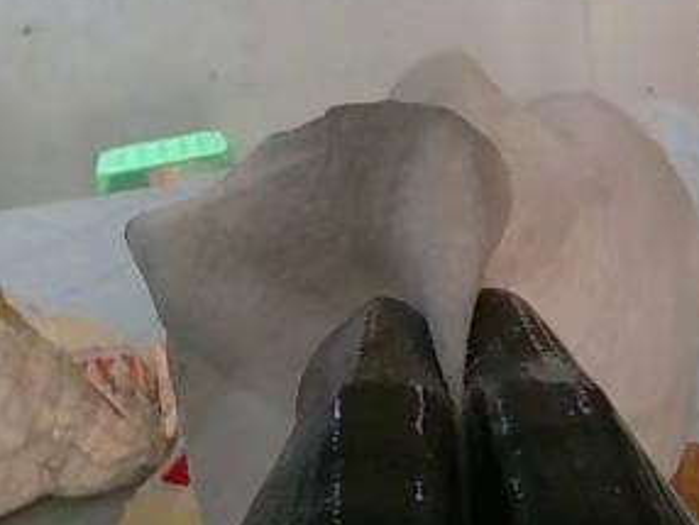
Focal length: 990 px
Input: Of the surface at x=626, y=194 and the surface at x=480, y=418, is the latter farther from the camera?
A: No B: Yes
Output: A
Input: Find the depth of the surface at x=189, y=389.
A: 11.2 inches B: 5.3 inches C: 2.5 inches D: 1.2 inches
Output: B
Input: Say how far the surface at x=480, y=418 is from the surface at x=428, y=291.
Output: 0.7 inches
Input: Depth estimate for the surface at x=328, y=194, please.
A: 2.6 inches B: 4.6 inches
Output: B
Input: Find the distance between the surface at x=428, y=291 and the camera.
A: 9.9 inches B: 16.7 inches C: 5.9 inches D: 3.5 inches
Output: D
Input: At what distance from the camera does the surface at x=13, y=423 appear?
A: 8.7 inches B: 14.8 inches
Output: B
